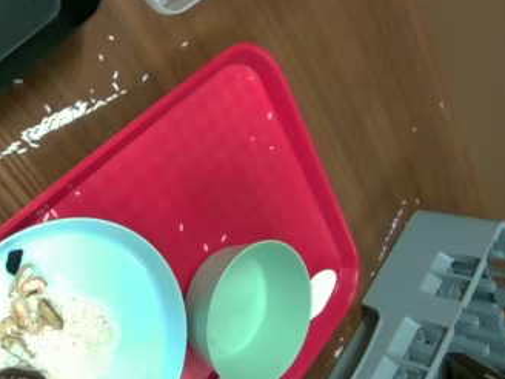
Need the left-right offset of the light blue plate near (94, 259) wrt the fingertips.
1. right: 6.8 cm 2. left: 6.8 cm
2. left: 6.8 cm
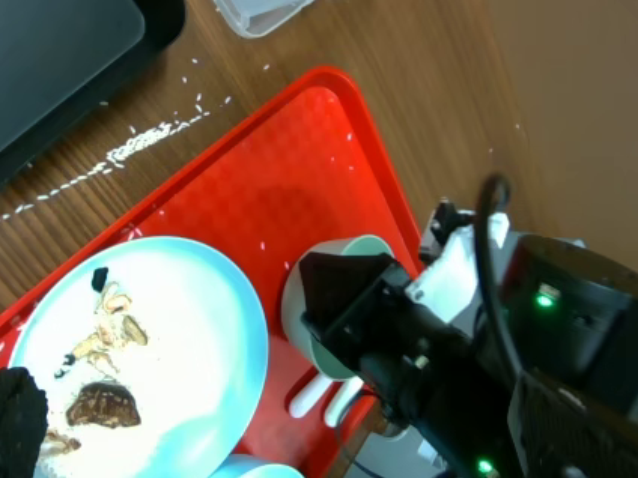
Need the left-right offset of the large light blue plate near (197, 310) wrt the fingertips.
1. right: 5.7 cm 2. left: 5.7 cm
2. left: 5.7 cm
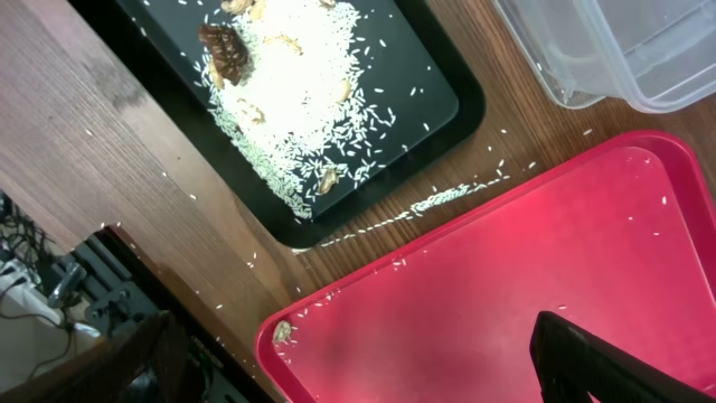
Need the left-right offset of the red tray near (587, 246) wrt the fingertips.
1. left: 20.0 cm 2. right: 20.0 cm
2. right: 20.0 cm
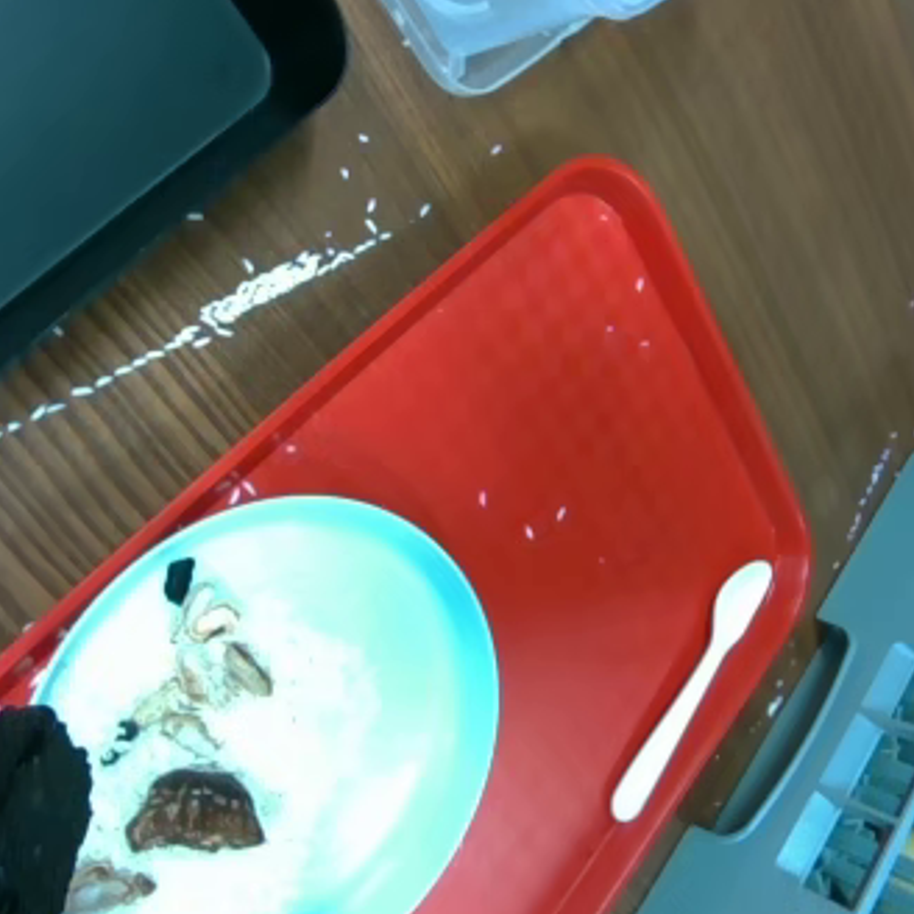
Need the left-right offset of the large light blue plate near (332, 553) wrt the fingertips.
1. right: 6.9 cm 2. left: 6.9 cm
2. left: 6.9 cm
